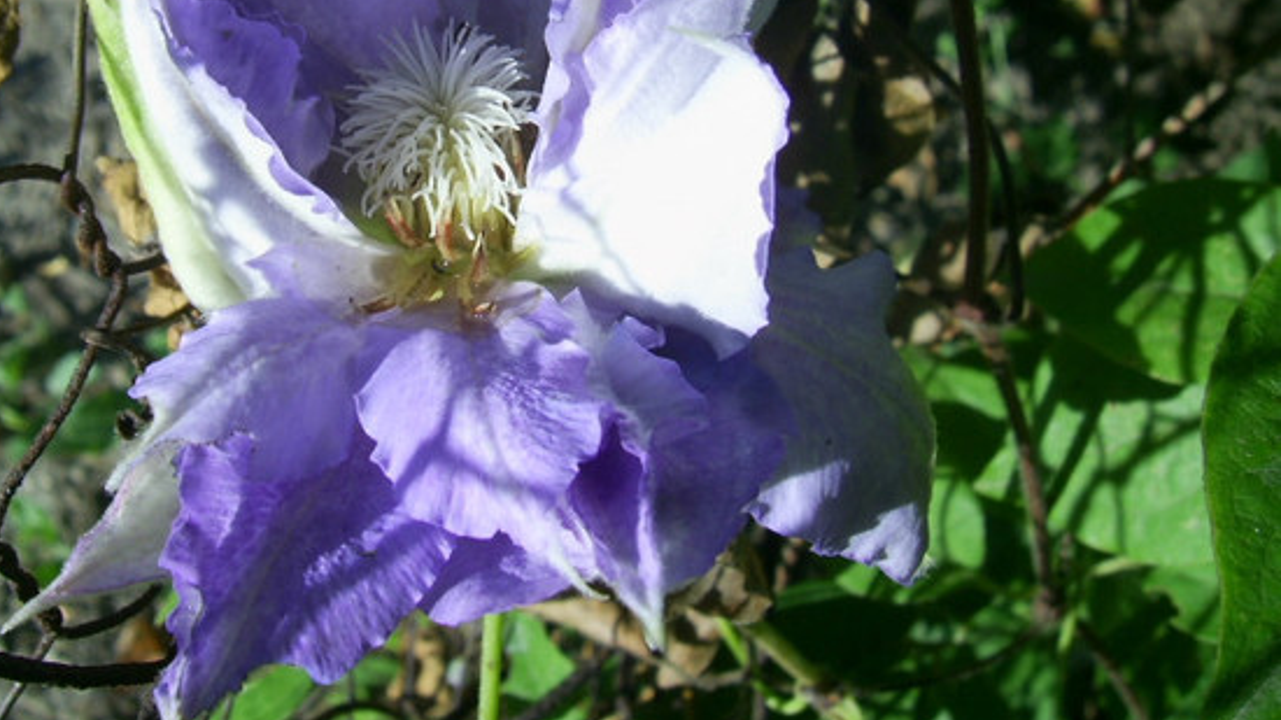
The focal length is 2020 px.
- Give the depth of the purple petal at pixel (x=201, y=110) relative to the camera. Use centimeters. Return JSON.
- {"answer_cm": 24.6}
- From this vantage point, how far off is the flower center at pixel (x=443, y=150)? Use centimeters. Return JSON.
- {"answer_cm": 27.7}
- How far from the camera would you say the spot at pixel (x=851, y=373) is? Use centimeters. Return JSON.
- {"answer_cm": 26.4}
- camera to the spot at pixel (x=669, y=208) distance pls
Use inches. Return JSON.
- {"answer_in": 9.4}
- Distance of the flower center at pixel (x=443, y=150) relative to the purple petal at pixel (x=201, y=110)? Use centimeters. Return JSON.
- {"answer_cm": 4.2}
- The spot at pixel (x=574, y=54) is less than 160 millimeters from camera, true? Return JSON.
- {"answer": false}
